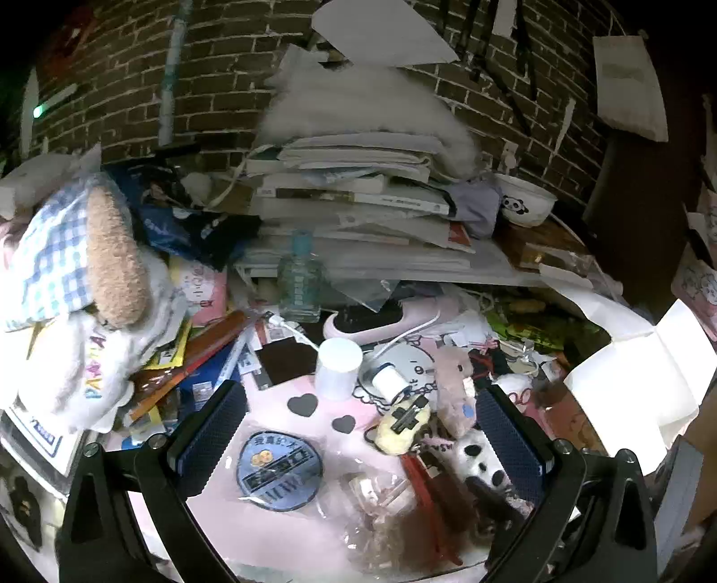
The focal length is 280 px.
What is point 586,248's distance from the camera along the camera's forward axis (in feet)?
1.151

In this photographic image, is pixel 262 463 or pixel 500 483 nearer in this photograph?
pixel 500 483

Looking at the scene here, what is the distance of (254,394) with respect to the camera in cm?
24.6

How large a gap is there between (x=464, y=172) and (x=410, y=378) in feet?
1.142

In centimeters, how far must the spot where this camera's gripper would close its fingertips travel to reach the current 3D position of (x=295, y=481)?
11.7

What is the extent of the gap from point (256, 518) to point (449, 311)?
334 millimetres

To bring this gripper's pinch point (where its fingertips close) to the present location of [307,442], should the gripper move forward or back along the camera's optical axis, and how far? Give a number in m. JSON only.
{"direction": "forward", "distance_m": 0.073}

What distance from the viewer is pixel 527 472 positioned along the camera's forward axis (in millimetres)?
62

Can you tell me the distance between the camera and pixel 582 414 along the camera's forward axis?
22.5 centimetres

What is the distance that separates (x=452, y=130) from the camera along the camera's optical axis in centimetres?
38.7

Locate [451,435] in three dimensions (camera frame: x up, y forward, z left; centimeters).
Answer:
(-13.2, 24.8, -9.5)

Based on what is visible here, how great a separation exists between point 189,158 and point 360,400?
1.602ft

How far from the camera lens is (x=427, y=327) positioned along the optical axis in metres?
0.355

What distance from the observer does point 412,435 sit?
224mm

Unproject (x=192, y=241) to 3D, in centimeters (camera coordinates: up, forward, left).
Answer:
(5.9, 21.8, 15.4)

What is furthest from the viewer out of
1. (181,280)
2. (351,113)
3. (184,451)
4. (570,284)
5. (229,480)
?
(351,113)

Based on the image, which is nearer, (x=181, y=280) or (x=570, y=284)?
(x=181, y=280)

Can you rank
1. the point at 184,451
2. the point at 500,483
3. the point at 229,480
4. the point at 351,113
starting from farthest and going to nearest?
the point at 351,113 → the point at 229,480 → the point at 500,483 → the point at 184,451

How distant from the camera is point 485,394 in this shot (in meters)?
0.101

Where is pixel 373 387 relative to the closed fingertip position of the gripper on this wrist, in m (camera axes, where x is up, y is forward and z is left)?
(-0.051, 0.151, -0.016)

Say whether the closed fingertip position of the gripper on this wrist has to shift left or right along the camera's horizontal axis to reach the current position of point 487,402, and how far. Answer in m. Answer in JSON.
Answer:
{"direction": "right", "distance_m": 0.053}

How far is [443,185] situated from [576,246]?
0.255m

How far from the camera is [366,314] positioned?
30.3cm

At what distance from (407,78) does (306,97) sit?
202 mm

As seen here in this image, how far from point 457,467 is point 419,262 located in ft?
0.773

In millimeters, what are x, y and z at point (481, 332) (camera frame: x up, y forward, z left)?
(-37, 361, -175)

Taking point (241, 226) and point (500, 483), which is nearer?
point (500, 483)
